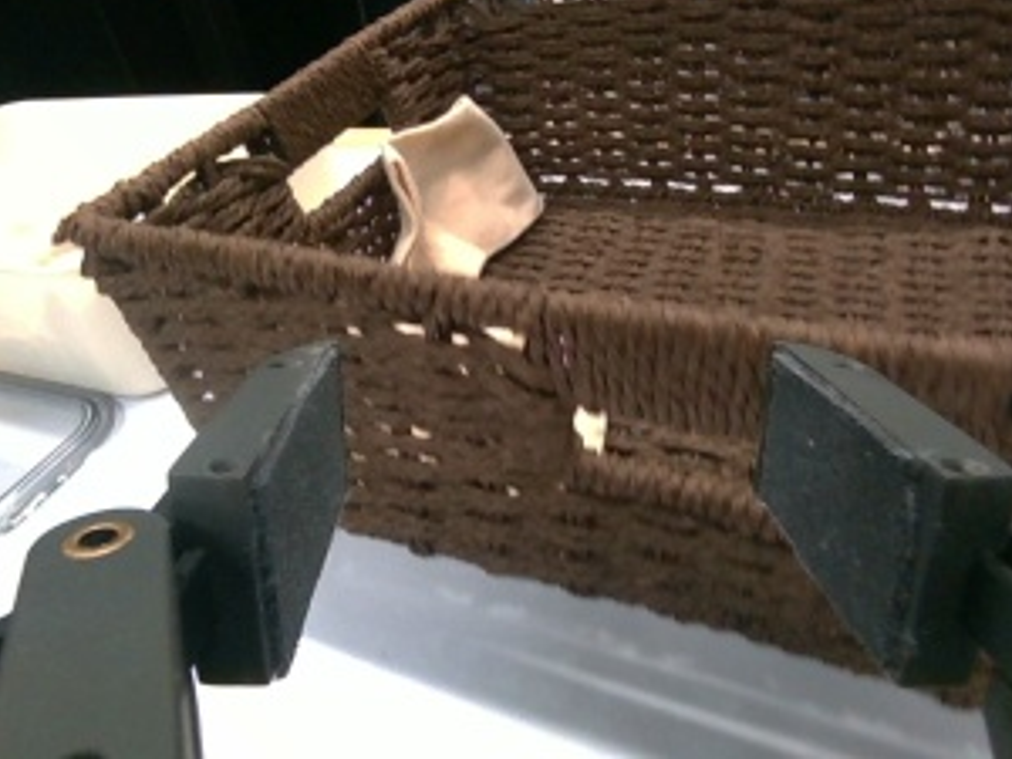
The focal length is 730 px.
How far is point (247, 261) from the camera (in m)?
0.18
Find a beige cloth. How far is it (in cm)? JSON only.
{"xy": [467, 197], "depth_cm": 36.4}
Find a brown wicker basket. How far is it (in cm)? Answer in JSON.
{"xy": [865, 156], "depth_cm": 34.9}
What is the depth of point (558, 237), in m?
0.39
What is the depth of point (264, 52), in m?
1.54
